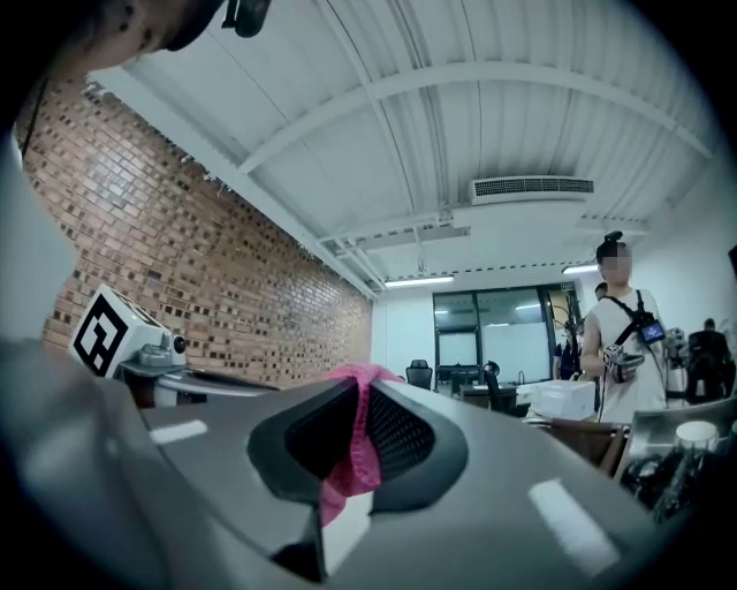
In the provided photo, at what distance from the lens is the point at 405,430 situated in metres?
0.067

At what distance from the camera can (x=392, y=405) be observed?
8.1 centimetres

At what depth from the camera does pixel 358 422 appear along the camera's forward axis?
96mm

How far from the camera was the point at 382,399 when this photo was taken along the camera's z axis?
3.55 inches

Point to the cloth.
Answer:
(351,461)

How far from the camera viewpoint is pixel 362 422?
9.7 centimetres
